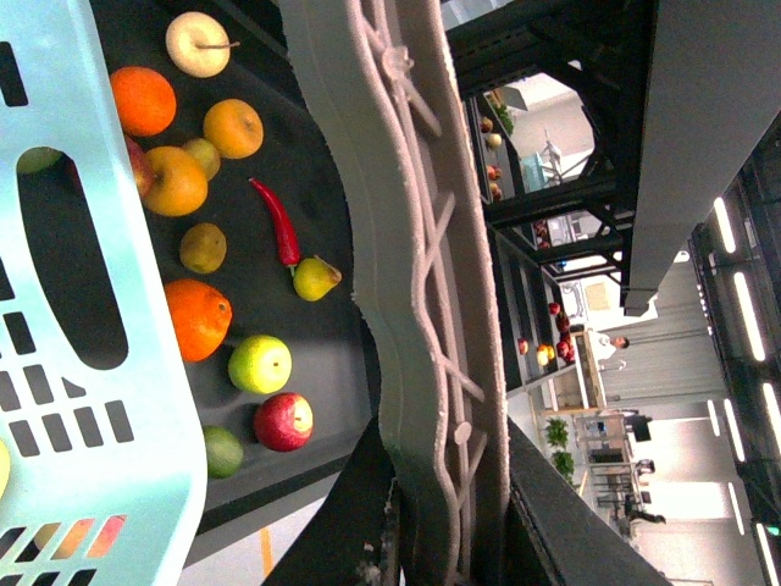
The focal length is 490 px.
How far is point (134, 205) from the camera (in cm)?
21.3
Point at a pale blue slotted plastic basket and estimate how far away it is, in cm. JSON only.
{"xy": [144, 475], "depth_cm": 23.8}
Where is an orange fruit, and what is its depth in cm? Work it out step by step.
Pixel: (201, 311)
Edges: (192, 280), (211, 353)
Size in pixels = sqrt((211 - 192)^2 + (353 - 280)^2) = 75 px
Physical size ≈ 8.5 cm
Distance = focal length * physical size / size in pixels = 490 * 8.5 / 75 = 55.5 cm
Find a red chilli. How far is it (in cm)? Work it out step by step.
Pixel: (288, 250)
Edges: (264, 184), (294, 264)
Size in pixels = sqrt((294 - 264)^2 + (264 - 184)^2) = 85 px
Physical size ≈ 13.4 cm
Distance = focal length * physical size / size in pixels = 490 * 13.4 / 85 = 77.2 cm
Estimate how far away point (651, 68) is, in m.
0.348
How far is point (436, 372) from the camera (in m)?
0.063
